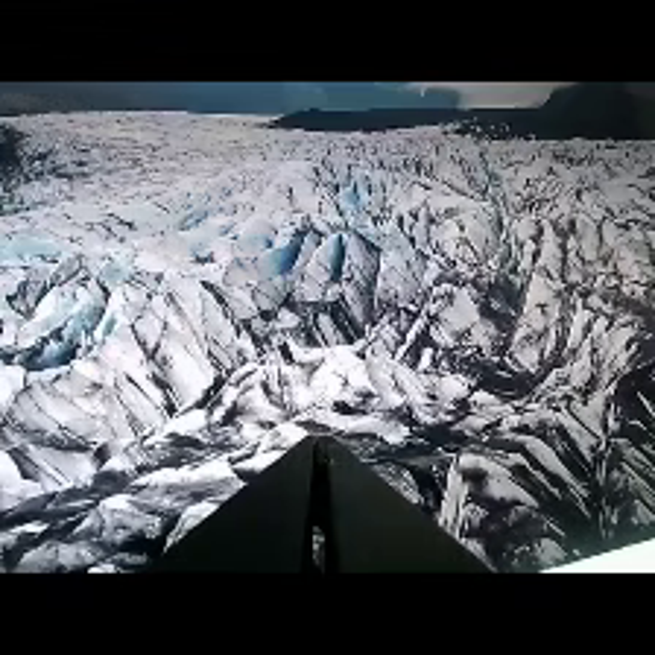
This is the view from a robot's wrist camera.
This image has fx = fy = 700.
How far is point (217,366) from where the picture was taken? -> around 59.8 cm
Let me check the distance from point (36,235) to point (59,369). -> around 12.3 cm
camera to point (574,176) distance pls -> around 79.3 cm
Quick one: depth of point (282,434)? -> around 59.3 cm
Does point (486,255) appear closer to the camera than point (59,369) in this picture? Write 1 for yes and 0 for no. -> 0
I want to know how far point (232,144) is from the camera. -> around 69.0 cm
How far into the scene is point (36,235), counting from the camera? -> around 60.0 cm
